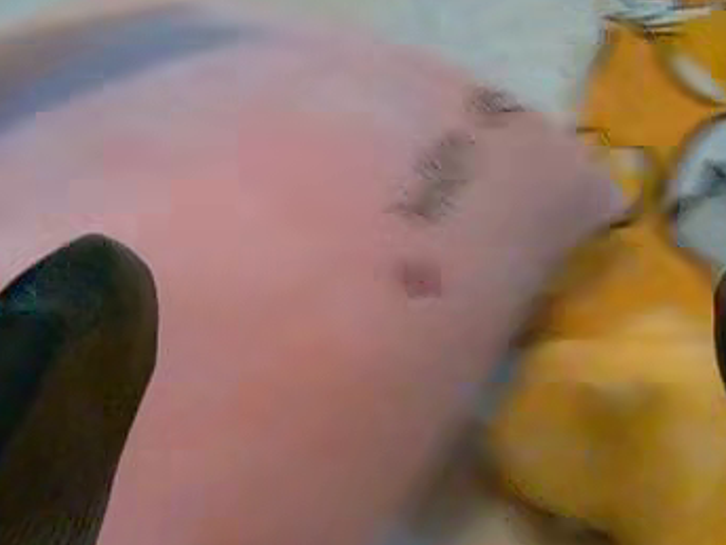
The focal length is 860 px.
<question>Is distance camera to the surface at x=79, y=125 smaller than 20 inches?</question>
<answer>Yes</answer>
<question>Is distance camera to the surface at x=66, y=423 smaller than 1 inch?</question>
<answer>No</answer>
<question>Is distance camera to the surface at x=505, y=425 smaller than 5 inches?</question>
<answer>No</answer>
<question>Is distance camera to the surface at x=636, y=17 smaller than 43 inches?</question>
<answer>Yes</answer>
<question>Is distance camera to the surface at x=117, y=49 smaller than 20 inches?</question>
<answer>Yes</answer>
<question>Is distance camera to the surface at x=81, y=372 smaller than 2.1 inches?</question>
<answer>No</answer>
